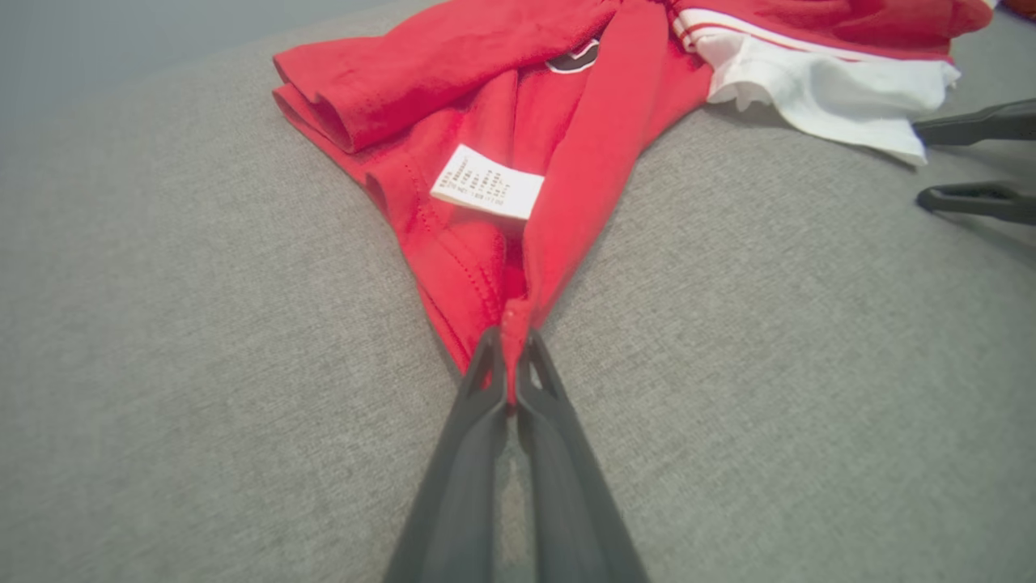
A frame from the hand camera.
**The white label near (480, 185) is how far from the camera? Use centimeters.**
Roughly 12.7 cm

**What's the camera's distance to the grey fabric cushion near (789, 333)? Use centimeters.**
Roughly 13.4 cm

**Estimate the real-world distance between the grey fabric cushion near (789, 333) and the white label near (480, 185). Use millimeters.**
Roughly 115 mm

